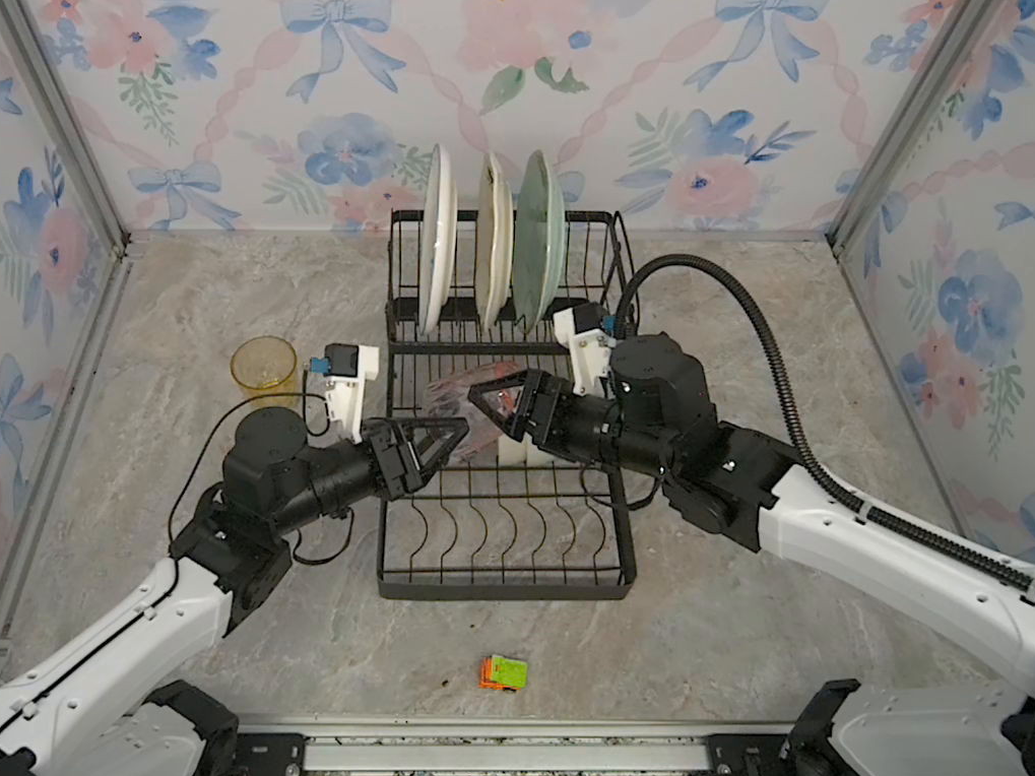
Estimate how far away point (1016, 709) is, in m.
0.496
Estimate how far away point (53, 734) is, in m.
0.439
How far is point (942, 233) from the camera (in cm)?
103.7
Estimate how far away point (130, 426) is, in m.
1.010
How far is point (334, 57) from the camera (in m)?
1.026
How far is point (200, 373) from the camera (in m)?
1.063
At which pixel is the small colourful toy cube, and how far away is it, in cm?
(496, 671), 79.1 cm
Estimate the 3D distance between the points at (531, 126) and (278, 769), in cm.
86.2
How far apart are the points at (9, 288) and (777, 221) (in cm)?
115.4
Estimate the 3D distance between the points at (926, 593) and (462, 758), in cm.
49.3
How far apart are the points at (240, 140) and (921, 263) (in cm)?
99.9
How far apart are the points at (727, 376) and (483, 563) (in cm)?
44.5
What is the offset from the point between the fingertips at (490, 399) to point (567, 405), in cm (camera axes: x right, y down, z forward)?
6.4, -0.4, -8.2
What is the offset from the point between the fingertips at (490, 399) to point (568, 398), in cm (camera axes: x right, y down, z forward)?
6.5, -1.0, -8.1
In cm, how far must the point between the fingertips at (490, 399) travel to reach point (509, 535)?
22.8
